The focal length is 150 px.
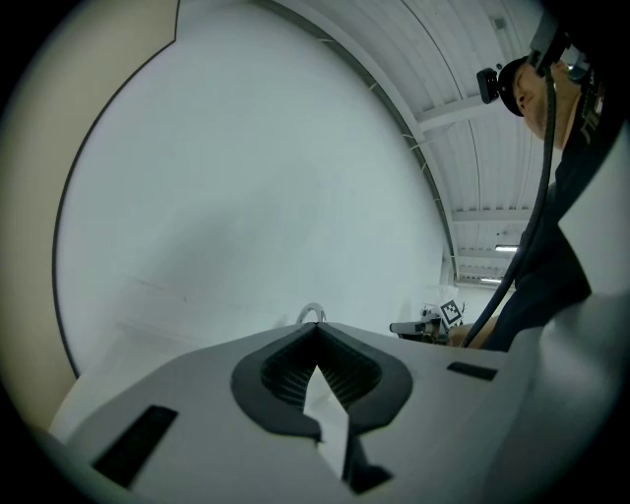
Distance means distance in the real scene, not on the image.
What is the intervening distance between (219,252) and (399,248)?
1152 millimetres

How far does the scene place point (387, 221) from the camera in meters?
0.95

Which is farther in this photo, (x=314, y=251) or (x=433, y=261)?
(x=433, y=261)

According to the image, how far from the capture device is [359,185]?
0.77 m

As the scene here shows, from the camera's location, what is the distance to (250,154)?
0.43 m

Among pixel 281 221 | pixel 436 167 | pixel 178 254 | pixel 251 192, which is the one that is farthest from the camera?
pixel 436 167

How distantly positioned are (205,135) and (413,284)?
1.82 m

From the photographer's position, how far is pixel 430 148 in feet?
4.17

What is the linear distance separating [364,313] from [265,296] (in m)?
0.61

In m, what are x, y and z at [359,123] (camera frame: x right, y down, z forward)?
(0.291, -0.857, 0.794)

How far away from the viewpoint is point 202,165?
1.130 ft

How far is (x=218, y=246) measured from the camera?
390mm

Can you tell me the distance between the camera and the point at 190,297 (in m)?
0.34

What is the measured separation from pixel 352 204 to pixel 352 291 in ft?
1.48

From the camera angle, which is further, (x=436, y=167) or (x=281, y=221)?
(x=436, y=167)

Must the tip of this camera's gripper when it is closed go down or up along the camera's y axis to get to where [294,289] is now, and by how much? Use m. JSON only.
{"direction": "down", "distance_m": 0.088}

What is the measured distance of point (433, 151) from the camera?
54.04 inches

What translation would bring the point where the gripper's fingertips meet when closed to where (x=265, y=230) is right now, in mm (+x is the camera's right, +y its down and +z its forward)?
(-174, -124, 365)

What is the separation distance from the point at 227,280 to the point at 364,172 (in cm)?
87.6

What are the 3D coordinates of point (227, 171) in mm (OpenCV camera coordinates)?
(-272, -249, 392)

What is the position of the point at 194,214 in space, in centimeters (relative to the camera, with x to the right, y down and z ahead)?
(-34.0, -10.7, 34.5)

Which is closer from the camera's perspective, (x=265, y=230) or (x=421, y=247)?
(x=265, y=230)

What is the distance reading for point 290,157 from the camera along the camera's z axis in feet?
1.71

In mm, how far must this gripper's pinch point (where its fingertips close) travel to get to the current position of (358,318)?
787

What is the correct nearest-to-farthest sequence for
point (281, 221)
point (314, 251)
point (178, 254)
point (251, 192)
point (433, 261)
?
point (178, 254)
point (251, 192)
point (281, 221)
point (314, 251)
point (433, 261)

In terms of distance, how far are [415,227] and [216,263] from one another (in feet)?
5.34

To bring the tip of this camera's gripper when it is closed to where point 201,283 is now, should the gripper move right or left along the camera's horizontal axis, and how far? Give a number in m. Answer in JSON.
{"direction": "left", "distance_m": 0.334}
